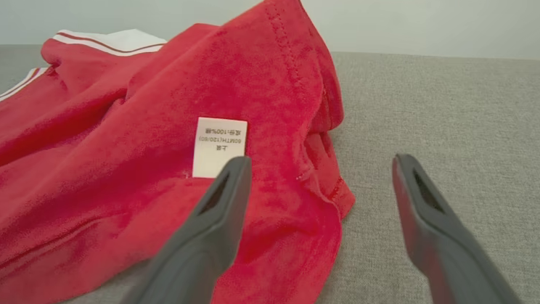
point [456, 85] camera range (cm) = 31.3
depth reading for point [157, 99] (cm) = 19.3
point [348, 301] camera depth (cm) = 16.8
point [524, 49] z-depth (cm) = 47.5
extra depth of point [488, 141] over point [481, 263] (cm) = 17.1
point [377, 279] distance to camera (cm) = 17.2
